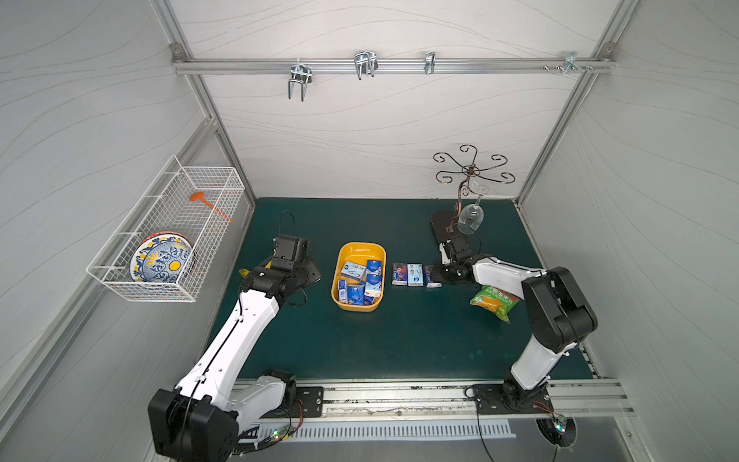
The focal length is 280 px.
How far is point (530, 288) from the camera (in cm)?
50.2
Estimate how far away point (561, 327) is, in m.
0.48
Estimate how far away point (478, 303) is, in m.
0.89
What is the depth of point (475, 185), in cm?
80.2
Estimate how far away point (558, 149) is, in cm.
103.2
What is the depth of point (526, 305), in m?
0.52
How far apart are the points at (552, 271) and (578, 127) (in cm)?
67.1
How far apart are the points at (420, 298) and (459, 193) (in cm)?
38.8
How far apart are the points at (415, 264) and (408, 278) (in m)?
0.06
